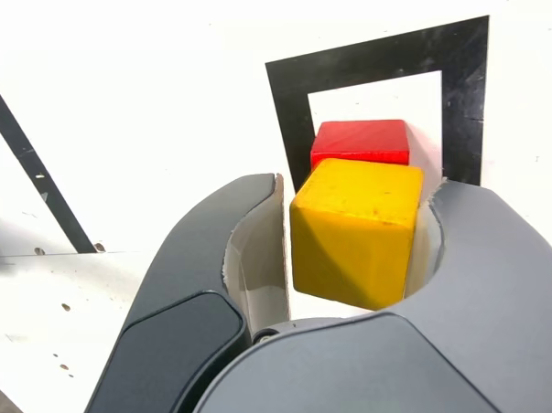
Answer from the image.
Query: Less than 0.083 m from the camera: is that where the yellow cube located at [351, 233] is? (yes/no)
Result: No
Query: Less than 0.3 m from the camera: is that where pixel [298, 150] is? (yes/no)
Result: Yes
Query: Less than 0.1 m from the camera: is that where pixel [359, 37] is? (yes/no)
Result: No
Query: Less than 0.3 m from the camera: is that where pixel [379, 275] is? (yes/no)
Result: Yes
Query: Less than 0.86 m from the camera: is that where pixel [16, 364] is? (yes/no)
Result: Yes
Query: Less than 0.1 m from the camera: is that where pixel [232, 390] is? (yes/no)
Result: Yes
